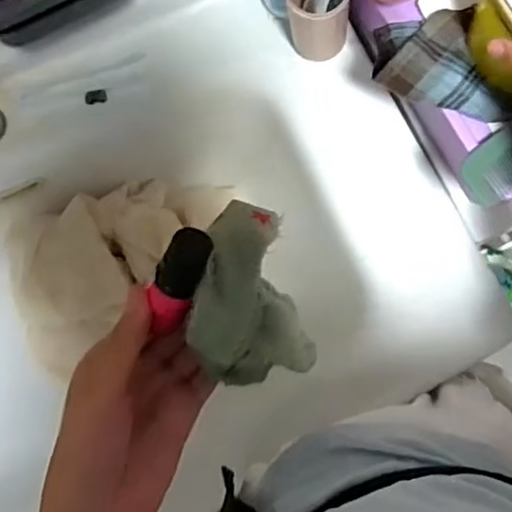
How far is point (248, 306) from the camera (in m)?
0.305
